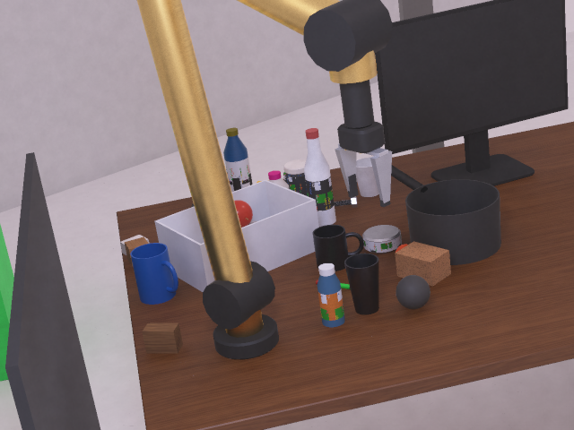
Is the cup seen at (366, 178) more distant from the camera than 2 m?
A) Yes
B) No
A) Yes
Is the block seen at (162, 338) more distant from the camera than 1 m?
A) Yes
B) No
A) Yes
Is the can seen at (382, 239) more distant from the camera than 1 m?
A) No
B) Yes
B) Yes
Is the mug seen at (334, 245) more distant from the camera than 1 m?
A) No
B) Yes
B) Yes
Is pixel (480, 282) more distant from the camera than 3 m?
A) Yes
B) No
B) No
